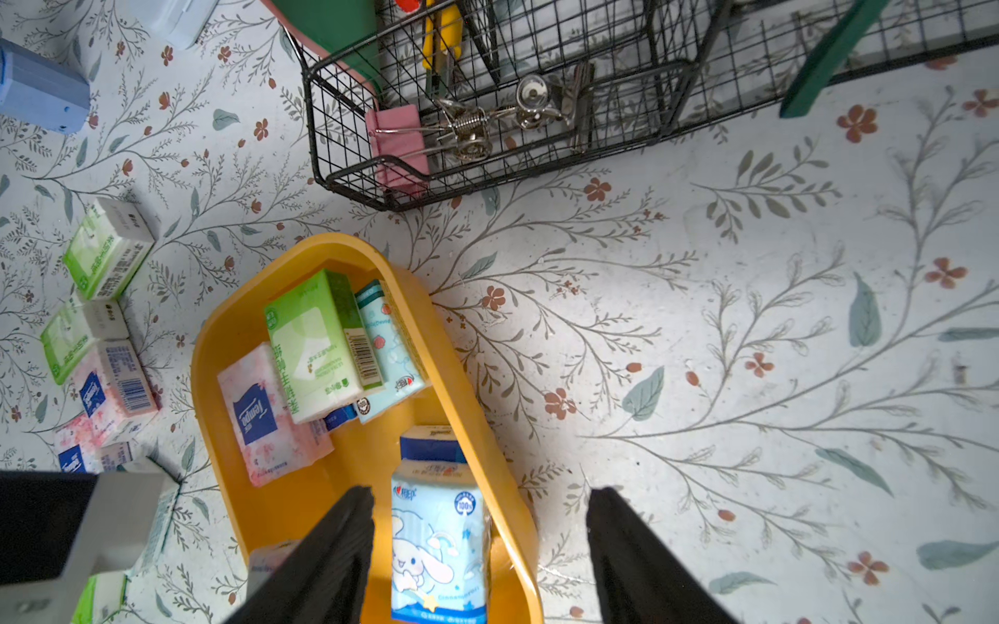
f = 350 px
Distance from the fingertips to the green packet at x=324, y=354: 0.147 m.
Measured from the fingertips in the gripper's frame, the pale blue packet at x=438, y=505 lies 0.025 m left, 0.081 m down and 0.058 m forward.
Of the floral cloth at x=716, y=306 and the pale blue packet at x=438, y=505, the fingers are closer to the pale blue packet.
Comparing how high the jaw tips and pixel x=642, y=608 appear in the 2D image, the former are higher.
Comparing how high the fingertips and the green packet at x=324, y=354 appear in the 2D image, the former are lower.
